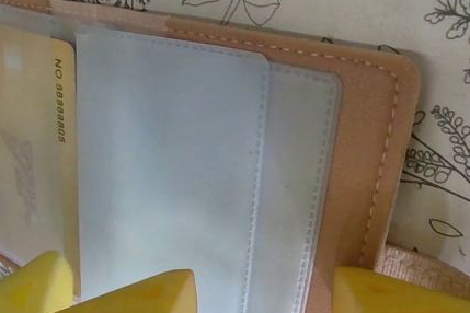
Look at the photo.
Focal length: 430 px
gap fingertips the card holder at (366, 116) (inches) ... 1.7
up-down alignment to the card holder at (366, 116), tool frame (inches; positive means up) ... 1.5
